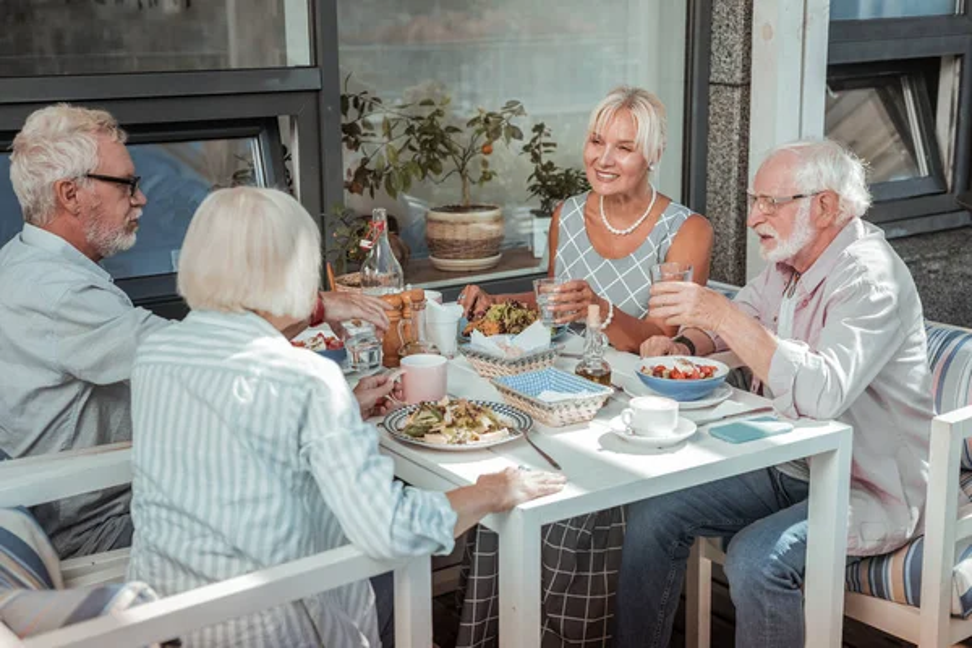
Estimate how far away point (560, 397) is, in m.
2.209
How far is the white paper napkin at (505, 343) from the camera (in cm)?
257.4
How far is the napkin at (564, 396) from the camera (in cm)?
221.6
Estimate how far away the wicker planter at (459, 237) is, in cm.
388.9
